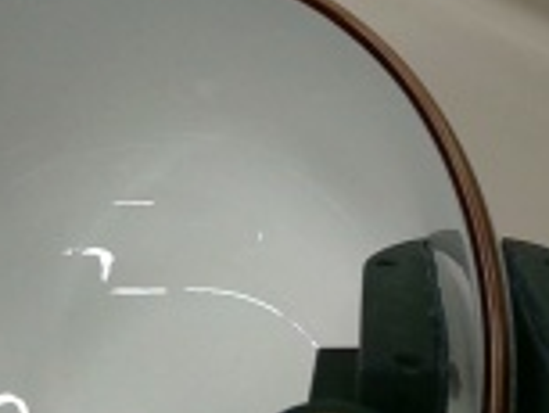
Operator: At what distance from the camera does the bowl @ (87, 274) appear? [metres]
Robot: In camera coordinates, the bowl @ (87, 274) has a depth of 0.148 m.
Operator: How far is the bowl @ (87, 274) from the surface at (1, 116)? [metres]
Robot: The Euclidean distance from the bowl @ (87, 274) to the surface at (1, 116) measures 0.033 m.
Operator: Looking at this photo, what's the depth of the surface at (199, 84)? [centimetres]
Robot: Relative to the camera, the surface at (199, 84) sits at a depth of 11.9 cm.
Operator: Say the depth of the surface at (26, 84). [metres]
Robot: The camera sees the surface at (26, 84) at a depth of 0.126 m.
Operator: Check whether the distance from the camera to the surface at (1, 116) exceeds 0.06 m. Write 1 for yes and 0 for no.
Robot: 1
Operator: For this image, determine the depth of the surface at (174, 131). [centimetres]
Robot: In camera coordinates, the surface at (174, 131) has a depth of 12.9 cm.
